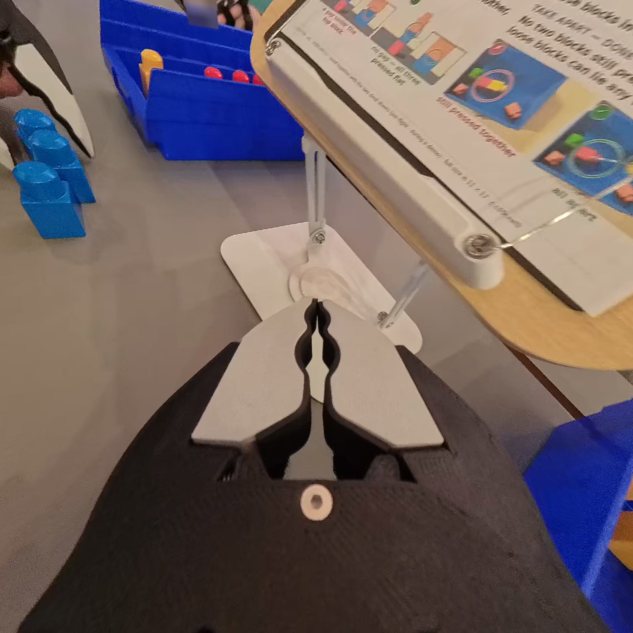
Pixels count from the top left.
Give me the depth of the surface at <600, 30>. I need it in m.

0.126 m

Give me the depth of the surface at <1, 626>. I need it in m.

0.128 m

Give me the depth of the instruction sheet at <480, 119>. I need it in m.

0.141 m

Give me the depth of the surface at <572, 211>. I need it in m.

0.120 m

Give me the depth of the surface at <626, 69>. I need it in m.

0.120 m

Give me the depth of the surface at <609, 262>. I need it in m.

0.113 m

